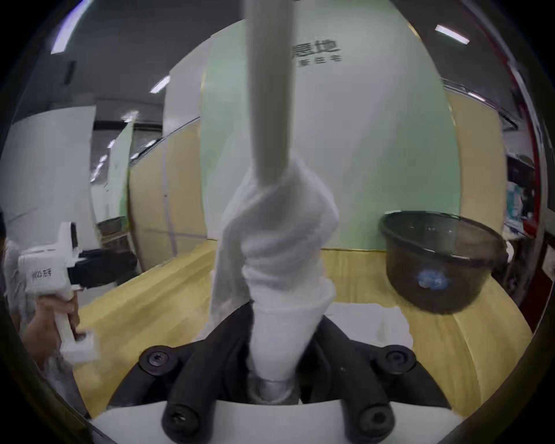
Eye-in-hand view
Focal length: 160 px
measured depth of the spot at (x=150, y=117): 3.447 meters.
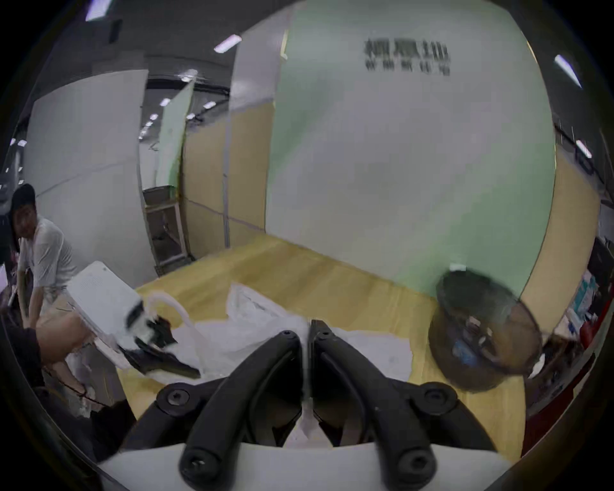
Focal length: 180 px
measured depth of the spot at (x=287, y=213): 0.802 meters.
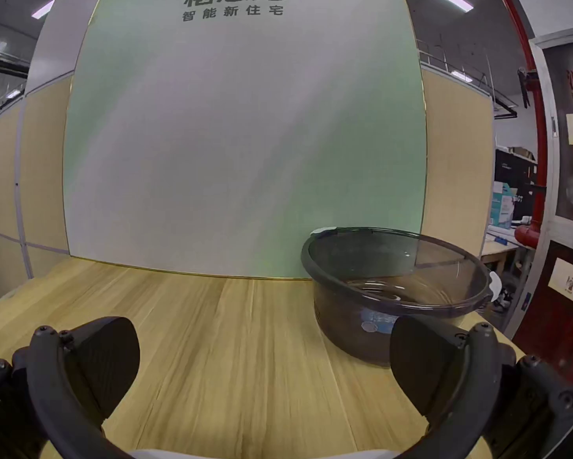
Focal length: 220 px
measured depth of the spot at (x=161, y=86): 0.449 meters.
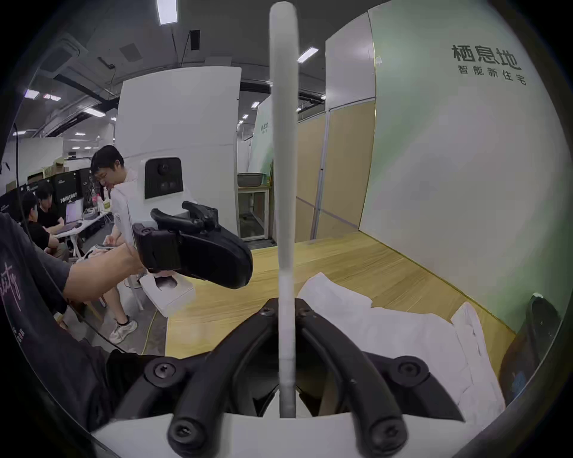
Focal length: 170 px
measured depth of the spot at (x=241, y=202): 2.926 meters.
